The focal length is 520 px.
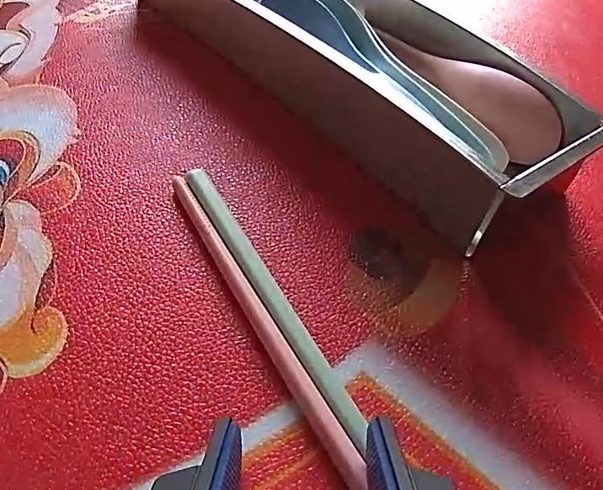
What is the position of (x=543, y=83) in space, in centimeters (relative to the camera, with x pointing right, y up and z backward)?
(10.8, 7.5, -20.9)

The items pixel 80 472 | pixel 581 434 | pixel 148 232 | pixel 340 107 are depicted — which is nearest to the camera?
pixel 80 472

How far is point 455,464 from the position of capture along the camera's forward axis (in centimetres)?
13.1

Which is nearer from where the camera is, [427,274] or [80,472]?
[80,472]

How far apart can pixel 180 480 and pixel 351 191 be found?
0.433 ft

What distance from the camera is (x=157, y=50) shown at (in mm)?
258

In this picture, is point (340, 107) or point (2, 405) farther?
point (340, 107)

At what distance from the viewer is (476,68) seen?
0.221 m

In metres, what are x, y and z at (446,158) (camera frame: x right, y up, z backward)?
(0.048, 0.029, -0.166)

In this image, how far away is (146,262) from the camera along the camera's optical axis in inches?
6.48

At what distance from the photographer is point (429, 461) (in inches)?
5.15

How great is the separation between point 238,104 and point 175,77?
0.131 ft

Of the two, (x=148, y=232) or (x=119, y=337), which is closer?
(x=119, y=337)

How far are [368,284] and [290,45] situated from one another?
0.105 metres

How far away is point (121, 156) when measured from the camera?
0.649ft

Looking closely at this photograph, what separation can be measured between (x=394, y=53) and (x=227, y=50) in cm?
8.6

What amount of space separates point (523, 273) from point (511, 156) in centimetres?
6.1

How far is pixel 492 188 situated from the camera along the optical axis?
155 mm

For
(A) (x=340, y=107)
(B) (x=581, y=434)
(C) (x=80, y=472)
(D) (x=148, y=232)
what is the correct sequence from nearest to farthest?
(C) (x=80, y=472) < (B) (x=581, y=434) < (D) (x=148, y=232) < (A) (x=340, y=107)

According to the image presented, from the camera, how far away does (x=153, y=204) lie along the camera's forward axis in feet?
0.599

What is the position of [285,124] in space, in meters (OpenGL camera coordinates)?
(-0.007, 0.053, -0.223)

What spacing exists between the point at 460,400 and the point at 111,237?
125 mm

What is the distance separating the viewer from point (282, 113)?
228 millimetres
